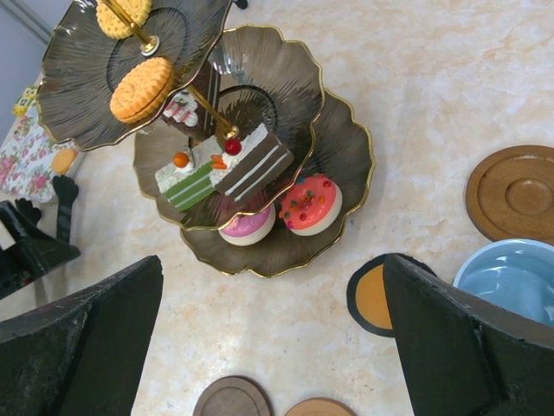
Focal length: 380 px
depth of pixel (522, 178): 14.1 in.
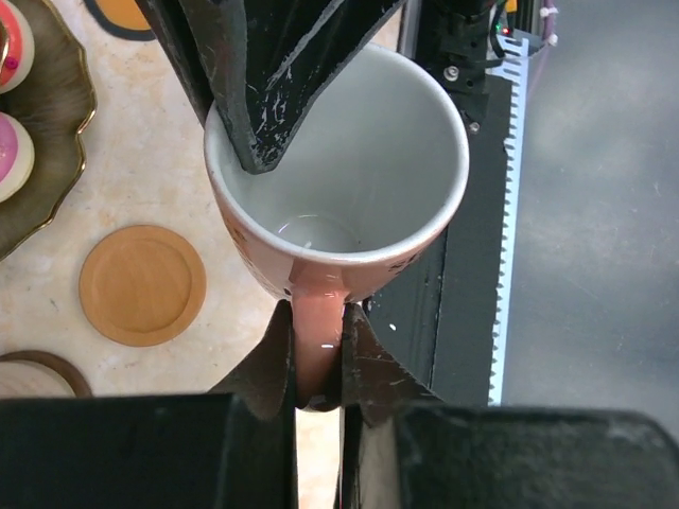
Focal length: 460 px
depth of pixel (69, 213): 13.1 in.
